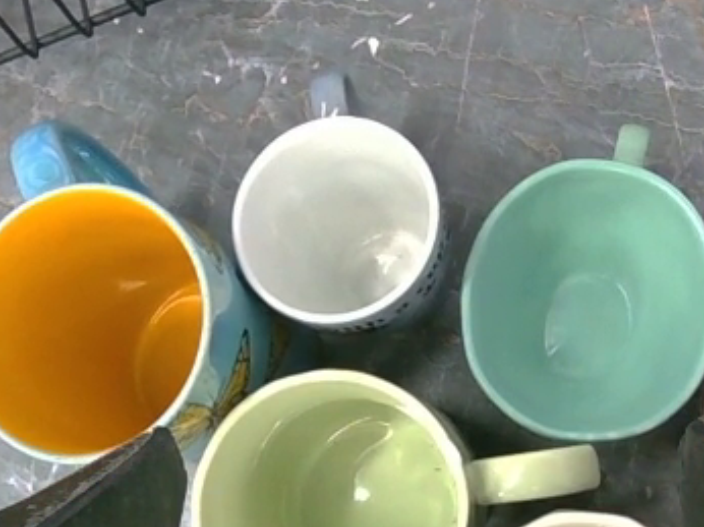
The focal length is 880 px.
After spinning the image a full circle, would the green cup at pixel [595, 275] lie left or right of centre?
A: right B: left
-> A: right
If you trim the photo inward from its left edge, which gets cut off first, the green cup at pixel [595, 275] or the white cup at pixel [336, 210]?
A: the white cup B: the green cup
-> A: the white cup
